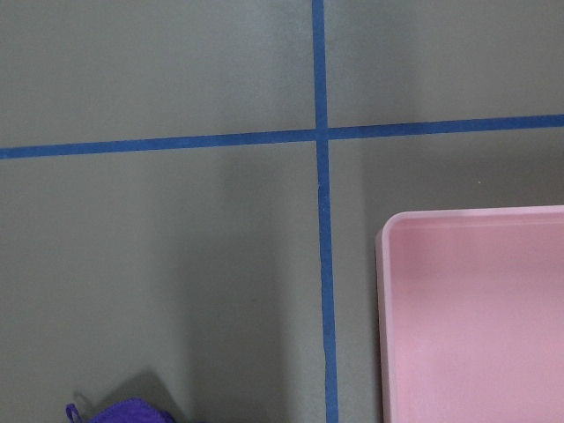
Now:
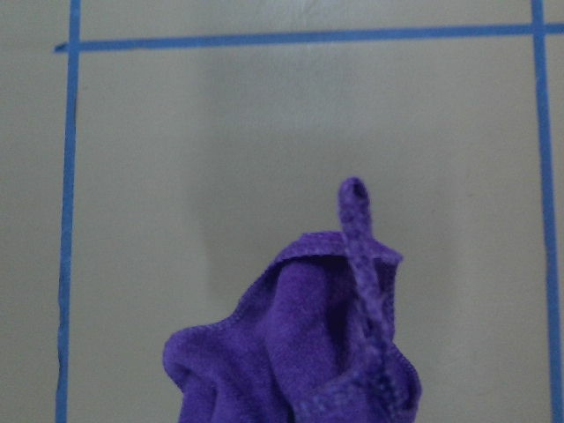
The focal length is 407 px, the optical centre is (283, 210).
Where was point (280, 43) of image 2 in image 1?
[78, 153]
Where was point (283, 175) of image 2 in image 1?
[81, 282]
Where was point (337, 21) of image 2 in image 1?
[129, 130]
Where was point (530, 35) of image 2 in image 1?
[314, 142]
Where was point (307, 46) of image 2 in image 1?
[103, 155]
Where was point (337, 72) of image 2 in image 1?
[130, 181]
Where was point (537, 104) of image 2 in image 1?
[318, 210]
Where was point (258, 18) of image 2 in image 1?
[57, 128]
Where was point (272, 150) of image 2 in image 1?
[72, 257]
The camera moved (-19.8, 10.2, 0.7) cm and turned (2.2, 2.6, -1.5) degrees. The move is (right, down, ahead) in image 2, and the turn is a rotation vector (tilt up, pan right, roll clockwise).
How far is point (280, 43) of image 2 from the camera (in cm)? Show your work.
Same point in image 1: (78, 153)
Lens distortion: small
With the camera's turn undone = (78, 153) rotated by (-2.2, -2.6, 1.5) degrees = (57, 162)
Disparity in x = 57 - 280 = -223 px
Pixels from centre = 57 - 283 = -226 px
Depth = (focal length × move right - pixels from centre × move ahead) / disparity = (407 × (-19.8) - (-226) × 0.7) / (-223) = (-8058.6 - (-158.2)) / (-223) = -7900.4 / (-223) = 35.4 cm
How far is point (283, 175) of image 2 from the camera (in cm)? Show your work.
Same point in image 1: (81, 282)
Lens distortion: small
With the camera's turn undone = (81, 282) rotated by (-2.2, -2.6, 1.5) degrees = (54, 294)
Disparity in x = 54 - 283 = -229 px
Pixels from centre = 54 - 283 = -229 px
Depth = (focal length × move right - pixels from centre × move ahead) / disparity = (407 × (-19.8) - (-229) × 0.7) / (-229) = (-8058.6 - (-160.3)) / (-229) = -7898.3 / (-229) = 34.5 cm
